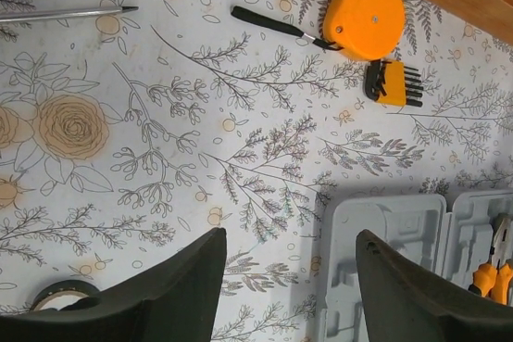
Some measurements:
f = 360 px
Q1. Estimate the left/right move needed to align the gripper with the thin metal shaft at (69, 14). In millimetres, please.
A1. left 126 mm

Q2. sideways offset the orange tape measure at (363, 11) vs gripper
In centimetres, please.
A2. right 5.1 cm

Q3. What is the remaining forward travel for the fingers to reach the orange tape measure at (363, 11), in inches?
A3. ~7.1 in

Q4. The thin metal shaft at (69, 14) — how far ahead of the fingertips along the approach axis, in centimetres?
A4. ~12.5 cm

